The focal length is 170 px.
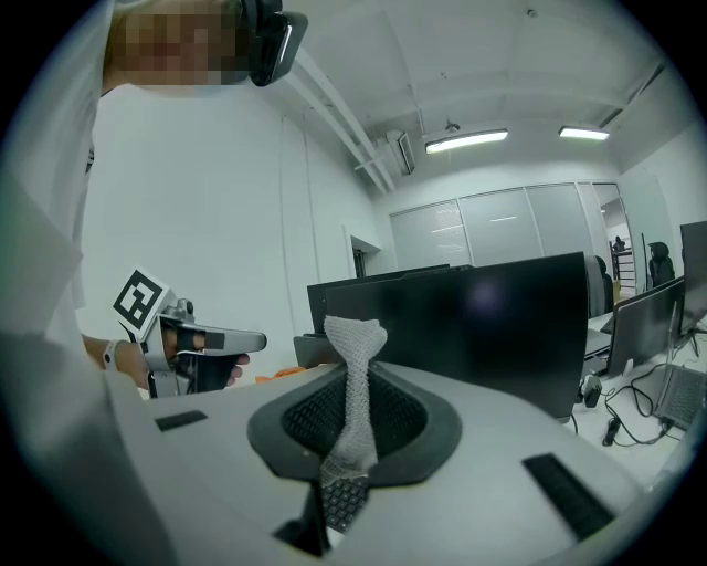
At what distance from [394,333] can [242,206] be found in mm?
977

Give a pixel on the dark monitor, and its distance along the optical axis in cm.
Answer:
(486, 326), 23.0 cm

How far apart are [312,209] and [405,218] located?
6.363 feet

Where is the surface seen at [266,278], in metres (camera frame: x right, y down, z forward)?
(-0.505, -0.021, 0.877)

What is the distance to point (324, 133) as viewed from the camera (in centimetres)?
170.9

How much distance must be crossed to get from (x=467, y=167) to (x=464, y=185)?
36.0 centimetres

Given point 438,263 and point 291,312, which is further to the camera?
point 438,263

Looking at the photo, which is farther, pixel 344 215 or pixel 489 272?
pixel 344 215

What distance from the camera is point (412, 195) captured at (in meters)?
2.666

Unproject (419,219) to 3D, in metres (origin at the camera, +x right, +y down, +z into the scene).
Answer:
(1.063, -1.059, 2.648)

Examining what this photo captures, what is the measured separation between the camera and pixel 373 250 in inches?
113.49

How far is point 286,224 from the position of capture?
105.8 cm

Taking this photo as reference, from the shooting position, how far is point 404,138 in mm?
1885

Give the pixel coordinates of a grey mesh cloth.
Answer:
(351, 376)

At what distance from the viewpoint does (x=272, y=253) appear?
93.2 cm

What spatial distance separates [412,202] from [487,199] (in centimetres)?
125.9

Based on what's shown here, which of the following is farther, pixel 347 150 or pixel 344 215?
pixel 347 150

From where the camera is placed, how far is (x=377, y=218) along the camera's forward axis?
9.667ft

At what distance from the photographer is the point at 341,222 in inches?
69.73
